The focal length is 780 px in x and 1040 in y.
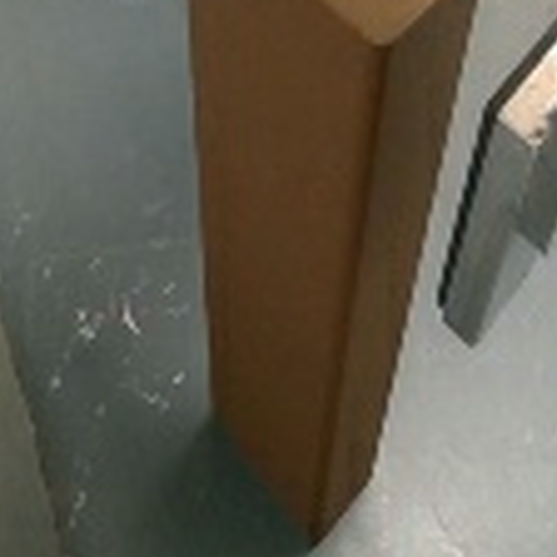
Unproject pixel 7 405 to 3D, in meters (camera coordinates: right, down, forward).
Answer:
(-0.083, 0.029, 0.236)

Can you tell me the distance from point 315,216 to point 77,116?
0.190 meters

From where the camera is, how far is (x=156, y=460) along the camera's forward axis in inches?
9.72

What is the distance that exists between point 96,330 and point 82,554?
2.35 inches

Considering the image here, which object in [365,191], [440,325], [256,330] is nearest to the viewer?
[365,191]

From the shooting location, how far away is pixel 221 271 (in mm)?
191

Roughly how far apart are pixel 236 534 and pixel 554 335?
121 mm

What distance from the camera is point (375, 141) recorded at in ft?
0.414

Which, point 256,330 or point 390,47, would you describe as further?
point 256,330

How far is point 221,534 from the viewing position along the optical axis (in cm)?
23.7

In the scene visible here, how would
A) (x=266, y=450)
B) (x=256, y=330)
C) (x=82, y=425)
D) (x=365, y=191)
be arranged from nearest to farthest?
(x=365, y=191) → (x=256, y=330) → (x=266, y=450) → (x=82, y=425)

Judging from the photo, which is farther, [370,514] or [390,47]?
[370,514]

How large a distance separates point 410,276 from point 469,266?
4.8 centimetres

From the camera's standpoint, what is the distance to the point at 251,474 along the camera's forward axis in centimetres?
24.6

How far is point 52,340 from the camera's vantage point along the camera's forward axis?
0.868 feet

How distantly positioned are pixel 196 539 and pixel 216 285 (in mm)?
70

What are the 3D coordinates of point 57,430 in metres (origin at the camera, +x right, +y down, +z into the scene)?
(-0.072, 0.037, 0.250)

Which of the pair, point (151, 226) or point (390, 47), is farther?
point (151, 226)

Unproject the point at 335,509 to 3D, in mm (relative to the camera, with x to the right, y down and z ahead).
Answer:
(17, 51, 230)

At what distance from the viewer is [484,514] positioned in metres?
0.242

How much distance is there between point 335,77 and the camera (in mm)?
122

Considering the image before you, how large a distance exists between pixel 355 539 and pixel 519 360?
0.076m

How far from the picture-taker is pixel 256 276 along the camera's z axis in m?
0.178
